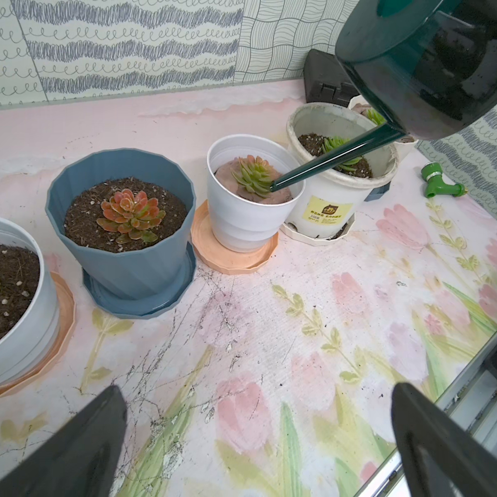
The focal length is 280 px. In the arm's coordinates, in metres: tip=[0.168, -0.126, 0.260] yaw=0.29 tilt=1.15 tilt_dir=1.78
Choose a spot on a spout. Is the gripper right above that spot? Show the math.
Spout: pixel (335, 162)
Going straight down, the gripper lands at: (213, 452)
Error right in the image ≈ 0.106 m
Error up in the image ≈ 0.254 m
Image right, in the arm's axes = (cos(yaw), sin(yaw)) = (cos(0.29), sin(0.29)) = (0.958, 0.286)
Image up, in the arm's axes = (-sin(yaw), cos(yaw)) = (-0.286, 0.958)
Move = error right · image right + error up · image up = 0.106 · (0.958, 0.286) + 0.254 · (-0.286, 0.958) = (0.029, 0.274) m
New position = tip + move = (0.168, -0.126) + (0.029, 0.274) = (0.197, 0.148) m
Length of the move = √(0.029² + 0.274²) = 0.276 m
Lined up (within 0.02 m)? 0.276 ≥ 0.02, so no
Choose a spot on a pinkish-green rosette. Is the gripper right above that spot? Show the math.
Pinkish-green rosette: pixel (254, 174)
Going straight down, the gripper lands at: (213, 452)
Error right in the image ≈ 0.017 m
Error up in the image ≈ 0.263 m
Image right, in the arm's axes = (cos(yaw), sin(yaw)) = (cos(0.29), sin(0.29)) = (0.958, 0.286)
Image up, in the arm's axes = (-sin(yaw), cos(yaw)) = (-0.286, 0.958)
Move = error right · image right + error up · image up = 0.017 · (0.958, 0.286) + 0.263 · (-0.286, 0.958) = (-0.059, 0.257) m
New position = tip + move = (0.168, -0.126) + (-0.059, 0.257) = (0.109, 0.131) m
Length of the move = √((-0.059)² + 0.257²) = 0.264 m
Lined up (within 0.02 m)? 0.264 ≥ 0.02, so no
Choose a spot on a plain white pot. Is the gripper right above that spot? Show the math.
Plain white pot: pixel (240, 224)
Going straight down, the gripper lands at: (213, 452)
Error right in the image ≈ 0.006 m
Error up in the image ≈ 0.214 m
Image right, in the arm's axes = (cos(yaw), sin(yaw)) = (cos(0.29), sin(0.29)) = (0.958, 0.286)
Image up, in the arm's axes = (-sin(yaw), cos(yaw)) = (-0.286, 0.958)
Move = error right · image right + error up · image up = 0.006 · (0.958, 0.286) + 0.214 · (-0.286, 0.958) = (-0.055, 0.207) m
New position = tip + move = (0.168, -0.126) + (-0.055, 0.207) = (0.113, 0.081) m
Length of the move = √((-0.055)² + 0.207²) = 0.214 m
Lined up (within 0.02 m)? 0.214 ≥ 0.02, so no
